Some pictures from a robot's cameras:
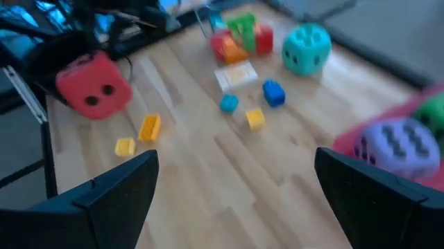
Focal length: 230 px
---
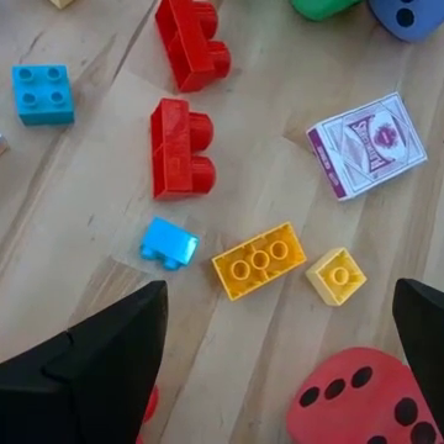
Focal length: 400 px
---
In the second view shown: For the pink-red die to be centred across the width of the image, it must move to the left.
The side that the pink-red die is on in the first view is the left.
